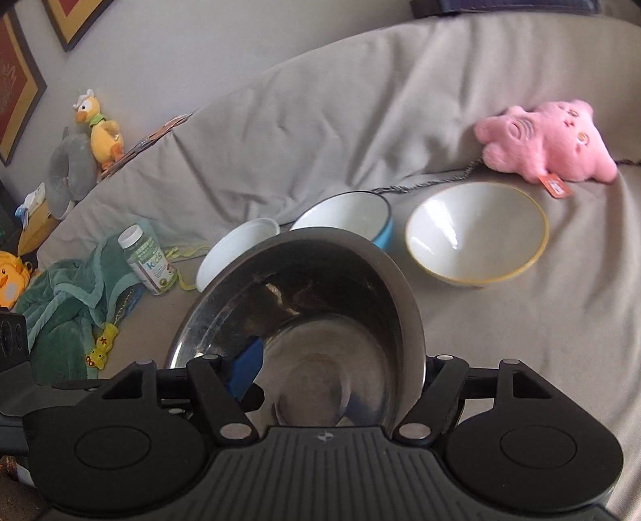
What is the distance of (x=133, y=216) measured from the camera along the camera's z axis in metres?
0.693

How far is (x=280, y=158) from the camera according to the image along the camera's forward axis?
0.541 meters

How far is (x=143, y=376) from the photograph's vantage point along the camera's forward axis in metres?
0.074

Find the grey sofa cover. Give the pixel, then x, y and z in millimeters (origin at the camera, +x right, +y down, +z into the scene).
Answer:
(524, 342), at (192, 75, 231)

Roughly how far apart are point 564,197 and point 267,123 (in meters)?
0.500

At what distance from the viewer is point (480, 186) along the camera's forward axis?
317 mm

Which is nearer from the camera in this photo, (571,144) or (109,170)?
(571,144)

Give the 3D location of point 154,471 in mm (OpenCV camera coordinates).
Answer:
(-31, 38, 39)

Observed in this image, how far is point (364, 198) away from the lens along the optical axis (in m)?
0.398

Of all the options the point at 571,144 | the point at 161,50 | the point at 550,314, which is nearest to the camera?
the point at 550,314

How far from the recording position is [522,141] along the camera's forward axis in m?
0.353

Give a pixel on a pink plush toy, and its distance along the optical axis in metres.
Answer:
(549,142), 0.329 metres

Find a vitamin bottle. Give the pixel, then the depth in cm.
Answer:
(148, 260), 56.2 cm

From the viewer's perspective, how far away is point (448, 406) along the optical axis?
2.49 inches

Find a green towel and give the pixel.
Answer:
(65, 313)

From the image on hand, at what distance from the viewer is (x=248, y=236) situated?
467 millimetres

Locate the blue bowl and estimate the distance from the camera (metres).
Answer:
[350,218], 0.416 metres

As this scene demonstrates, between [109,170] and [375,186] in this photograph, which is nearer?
[375,186]

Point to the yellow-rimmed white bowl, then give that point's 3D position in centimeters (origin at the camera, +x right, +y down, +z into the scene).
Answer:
[476, 236], at (18.8, -3.0, 33.3)

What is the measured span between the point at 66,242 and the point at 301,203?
0.926 m

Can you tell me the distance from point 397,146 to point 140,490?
0.523 meters

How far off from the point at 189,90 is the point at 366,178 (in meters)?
0.561

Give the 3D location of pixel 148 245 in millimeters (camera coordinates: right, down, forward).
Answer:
(-357, -33, 560)
